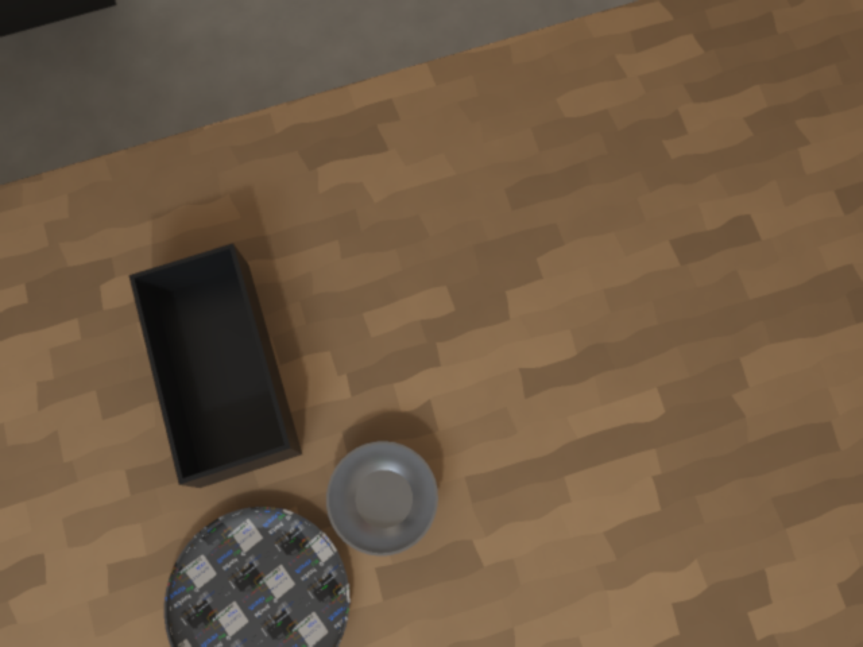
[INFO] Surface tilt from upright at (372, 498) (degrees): 90 degrees
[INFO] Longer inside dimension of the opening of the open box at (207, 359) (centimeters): 23.3cm
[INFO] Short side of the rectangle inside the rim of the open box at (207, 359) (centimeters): 11.1cm
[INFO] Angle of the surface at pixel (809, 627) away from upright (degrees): 90 degrees
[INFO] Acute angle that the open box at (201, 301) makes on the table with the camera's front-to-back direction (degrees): 16 degrees
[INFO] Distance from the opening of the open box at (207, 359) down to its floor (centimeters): 7.0cm
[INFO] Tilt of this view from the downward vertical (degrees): 15 degrees
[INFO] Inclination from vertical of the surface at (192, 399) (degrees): 90 degrees
